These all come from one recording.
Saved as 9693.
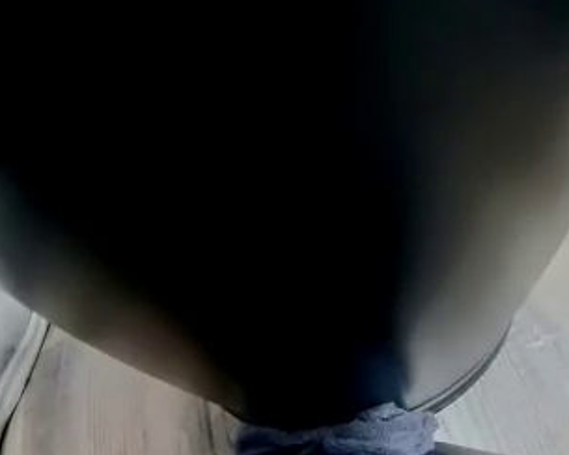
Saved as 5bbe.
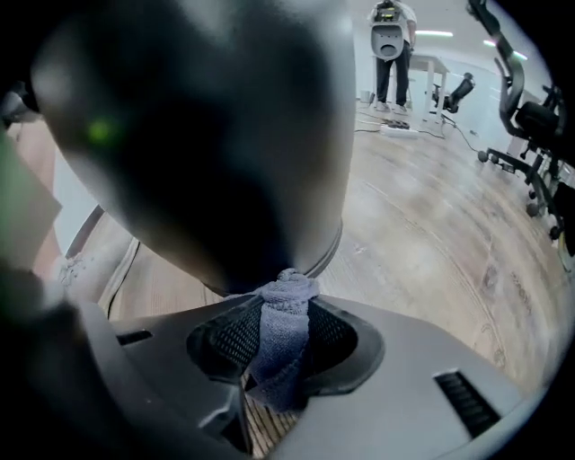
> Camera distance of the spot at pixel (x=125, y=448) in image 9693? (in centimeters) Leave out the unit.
14
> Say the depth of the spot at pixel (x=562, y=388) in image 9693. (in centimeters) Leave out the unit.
7
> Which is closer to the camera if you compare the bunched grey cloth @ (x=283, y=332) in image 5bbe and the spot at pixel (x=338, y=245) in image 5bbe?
bunched grey cloth @ (x=283, y=332) in image 5bbe
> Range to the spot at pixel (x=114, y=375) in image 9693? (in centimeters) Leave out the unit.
18
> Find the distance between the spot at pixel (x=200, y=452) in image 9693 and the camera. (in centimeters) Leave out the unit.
12
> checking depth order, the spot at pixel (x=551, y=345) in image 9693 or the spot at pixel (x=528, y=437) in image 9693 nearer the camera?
spot at pixel (x=528, y=437) in image 9693
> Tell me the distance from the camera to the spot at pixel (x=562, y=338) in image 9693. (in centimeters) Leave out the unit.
9
